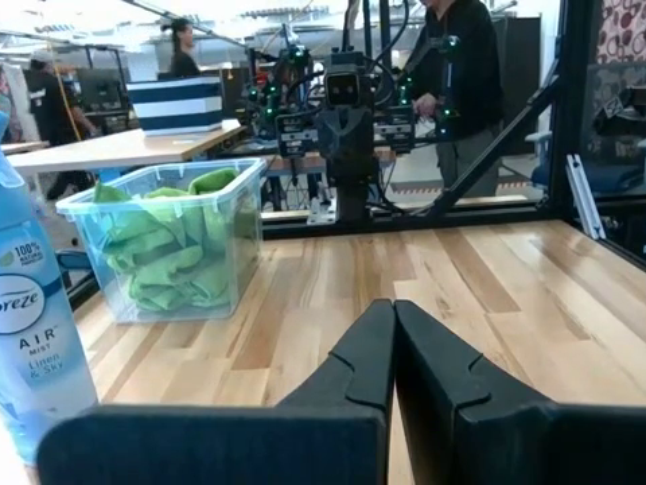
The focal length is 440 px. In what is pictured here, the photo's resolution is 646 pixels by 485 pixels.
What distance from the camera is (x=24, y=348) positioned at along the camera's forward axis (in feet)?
0.99

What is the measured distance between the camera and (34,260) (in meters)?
0.30

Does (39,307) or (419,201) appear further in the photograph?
(419,201)

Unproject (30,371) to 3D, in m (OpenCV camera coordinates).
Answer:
(-0.196, 0.086, 0.306)

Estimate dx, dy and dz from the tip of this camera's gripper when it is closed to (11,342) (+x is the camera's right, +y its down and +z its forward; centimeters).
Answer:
(-22.0, 4.5, 18.8)

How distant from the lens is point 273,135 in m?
0.61

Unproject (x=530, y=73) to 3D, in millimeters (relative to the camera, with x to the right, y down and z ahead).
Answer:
(1468, -1193, 2963)

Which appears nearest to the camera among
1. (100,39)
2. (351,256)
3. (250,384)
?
(250,384)

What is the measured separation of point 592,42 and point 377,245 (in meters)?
0.46

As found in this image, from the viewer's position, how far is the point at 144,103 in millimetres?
1975

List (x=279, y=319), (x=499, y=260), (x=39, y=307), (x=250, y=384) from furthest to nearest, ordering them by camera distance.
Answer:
(x=499, y=260) → (x=279, y=319) → (x=250, y=384) → (x=39, y=307)

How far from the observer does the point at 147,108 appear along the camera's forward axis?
1.99 metres

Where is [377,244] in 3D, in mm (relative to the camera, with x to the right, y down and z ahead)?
(90, 3, 707)

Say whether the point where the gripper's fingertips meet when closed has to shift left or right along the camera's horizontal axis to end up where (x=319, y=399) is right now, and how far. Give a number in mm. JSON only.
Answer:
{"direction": "left", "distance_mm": 19}

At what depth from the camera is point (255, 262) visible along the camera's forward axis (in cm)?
63.7

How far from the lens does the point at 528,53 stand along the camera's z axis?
2.93 meters

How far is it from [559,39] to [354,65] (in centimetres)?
34.7

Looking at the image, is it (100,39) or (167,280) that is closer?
(167,280)

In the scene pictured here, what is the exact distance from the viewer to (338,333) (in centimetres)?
46.1

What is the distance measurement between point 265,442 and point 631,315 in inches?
20.33

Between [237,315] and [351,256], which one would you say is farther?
[351,256]

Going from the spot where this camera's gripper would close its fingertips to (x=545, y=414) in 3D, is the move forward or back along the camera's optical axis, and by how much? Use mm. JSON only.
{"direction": "back", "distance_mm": 71}

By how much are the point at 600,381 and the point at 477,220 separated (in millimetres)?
435

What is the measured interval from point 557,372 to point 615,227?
19.79 inches

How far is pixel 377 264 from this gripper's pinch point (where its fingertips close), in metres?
0.52

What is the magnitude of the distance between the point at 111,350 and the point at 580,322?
0.49m

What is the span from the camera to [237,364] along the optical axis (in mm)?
427
